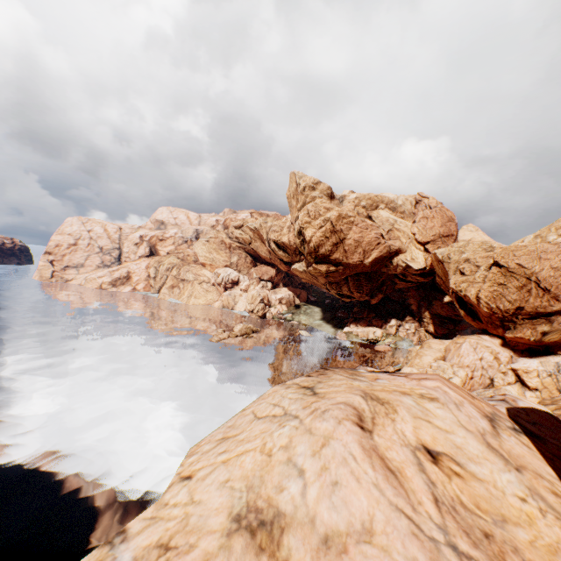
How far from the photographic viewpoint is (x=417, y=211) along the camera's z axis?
76250mm

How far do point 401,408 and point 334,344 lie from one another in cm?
6525

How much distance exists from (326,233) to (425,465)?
61.4m

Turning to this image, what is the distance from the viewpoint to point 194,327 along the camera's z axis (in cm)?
7031

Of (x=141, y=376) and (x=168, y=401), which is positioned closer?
(x=168, y=401)

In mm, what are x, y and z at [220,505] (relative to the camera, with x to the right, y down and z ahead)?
(-1113, 4167, 5199)

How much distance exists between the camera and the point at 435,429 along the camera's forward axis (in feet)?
22.6

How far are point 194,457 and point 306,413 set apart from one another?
309 centimetres

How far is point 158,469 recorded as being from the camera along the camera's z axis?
80.4 ft

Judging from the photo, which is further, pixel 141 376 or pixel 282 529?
pixel 141 376

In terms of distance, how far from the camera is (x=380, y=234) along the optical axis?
6606 centimetres

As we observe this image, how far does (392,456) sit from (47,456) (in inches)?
1243

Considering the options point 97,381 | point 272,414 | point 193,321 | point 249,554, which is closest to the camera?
point 249,554

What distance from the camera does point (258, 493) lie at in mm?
5223

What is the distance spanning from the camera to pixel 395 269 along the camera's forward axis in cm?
6912

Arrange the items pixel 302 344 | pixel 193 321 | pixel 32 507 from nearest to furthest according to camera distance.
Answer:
pixel 32 507 < pixel 302 344 < pixel 193 321

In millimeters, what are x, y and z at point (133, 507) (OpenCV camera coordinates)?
(-10804, 16738, 20641)

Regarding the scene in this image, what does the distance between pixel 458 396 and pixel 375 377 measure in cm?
254

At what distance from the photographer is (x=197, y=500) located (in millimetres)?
5441

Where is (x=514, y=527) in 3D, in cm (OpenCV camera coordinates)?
(419, 441, 502)

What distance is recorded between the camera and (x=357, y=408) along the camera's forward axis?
22.1 feet

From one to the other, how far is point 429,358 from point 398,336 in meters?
38.0

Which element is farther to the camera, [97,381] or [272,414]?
[97,381]
